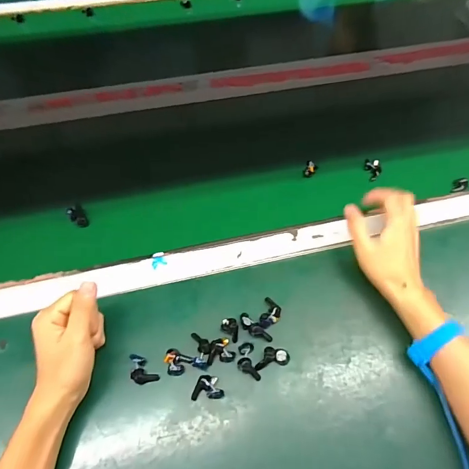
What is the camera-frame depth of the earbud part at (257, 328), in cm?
45.1
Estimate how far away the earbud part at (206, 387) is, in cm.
41.5
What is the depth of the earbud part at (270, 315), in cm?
46.1
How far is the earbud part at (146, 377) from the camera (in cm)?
42.3
